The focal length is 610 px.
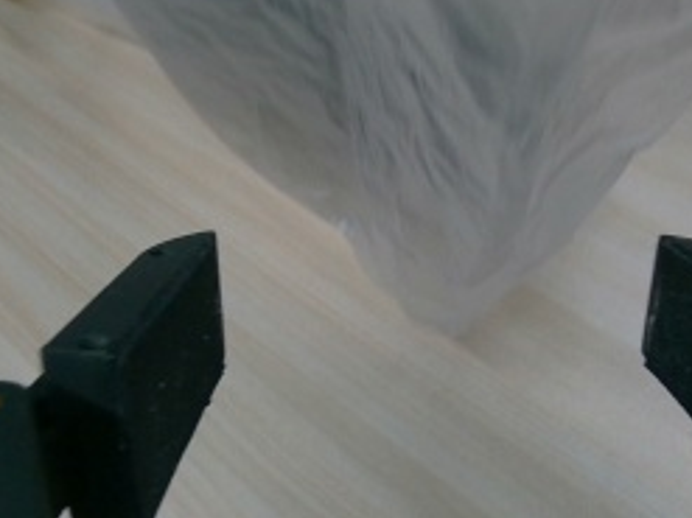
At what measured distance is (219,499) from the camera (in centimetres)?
22.6

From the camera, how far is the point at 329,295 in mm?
256

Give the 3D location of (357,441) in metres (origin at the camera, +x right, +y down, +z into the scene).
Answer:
(0.005, 0.067, 0.227)

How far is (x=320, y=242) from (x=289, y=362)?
55 millimetres

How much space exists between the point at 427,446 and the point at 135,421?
0.546ft

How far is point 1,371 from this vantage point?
0.265 m

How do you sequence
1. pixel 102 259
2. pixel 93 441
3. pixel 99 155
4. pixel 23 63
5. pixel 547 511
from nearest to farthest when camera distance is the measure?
pixel 93 441, pixel 547 511, pixel 102 259, pixel 99 155, pixel 23 63

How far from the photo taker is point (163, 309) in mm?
78

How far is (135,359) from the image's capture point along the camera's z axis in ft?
0.233

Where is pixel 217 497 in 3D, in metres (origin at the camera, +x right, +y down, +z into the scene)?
(-0.046, 0.086, 0.226)

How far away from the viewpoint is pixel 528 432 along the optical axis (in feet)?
0.714

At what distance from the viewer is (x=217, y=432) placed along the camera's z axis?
0.237 meters

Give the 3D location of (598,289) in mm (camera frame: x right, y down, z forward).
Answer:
(101, 12, 238)

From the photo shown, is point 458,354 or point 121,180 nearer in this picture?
point 458,354

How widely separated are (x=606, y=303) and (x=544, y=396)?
4.6 centimetres

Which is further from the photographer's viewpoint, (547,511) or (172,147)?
(172,147)

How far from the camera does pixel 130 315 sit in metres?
0.075

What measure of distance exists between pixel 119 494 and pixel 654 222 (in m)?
0.238

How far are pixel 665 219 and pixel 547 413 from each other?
0.099 meters

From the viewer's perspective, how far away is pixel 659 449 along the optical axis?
0.682 feet

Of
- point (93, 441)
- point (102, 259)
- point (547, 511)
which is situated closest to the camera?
point (93, 441)

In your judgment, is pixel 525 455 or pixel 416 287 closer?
pixel 525 455

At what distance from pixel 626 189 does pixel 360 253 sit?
0.119 metres
